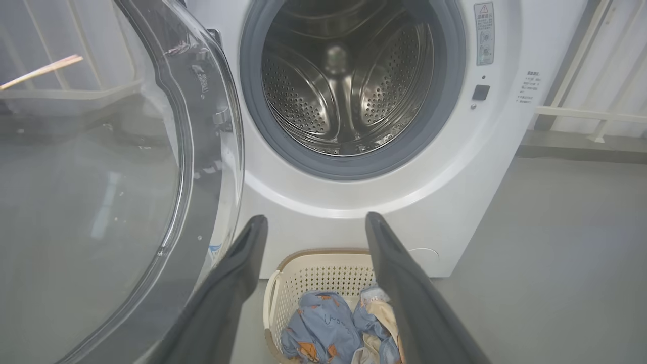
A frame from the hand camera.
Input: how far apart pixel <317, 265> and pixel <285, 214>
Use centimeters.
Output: 14.0 cm.
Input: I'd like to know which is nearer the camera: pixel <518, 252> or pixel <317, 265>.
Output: Pixel <317, 265>.
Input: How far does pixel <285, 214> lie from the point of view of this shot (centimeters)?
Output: 47.0 cm.
